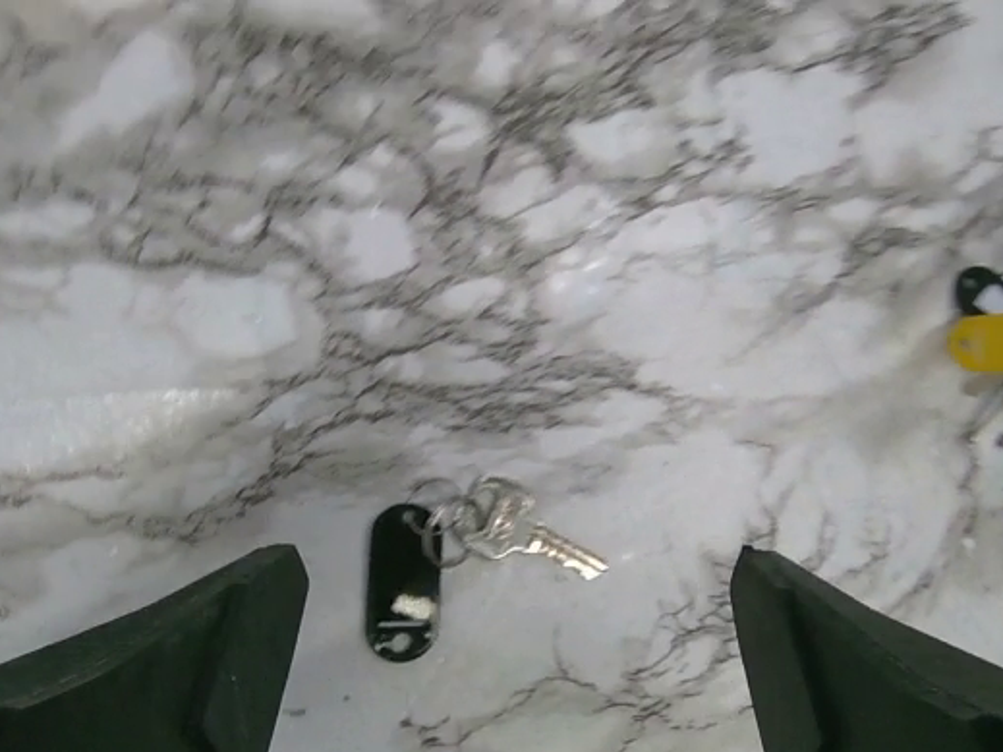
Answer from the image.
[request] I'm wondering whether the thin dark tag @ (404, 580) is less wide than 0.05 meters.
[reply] Yes.
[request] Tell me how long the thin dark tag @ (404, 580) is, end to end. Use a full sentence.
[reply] In the real world, the longest dimension of the thin dark tag @ (404, 580) is about 0.048 meters.
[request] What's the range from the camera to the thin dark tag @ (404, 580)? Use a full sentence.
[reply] The photo places the thin dark tag @ (404, 580) at a depth of 0.232 meters.
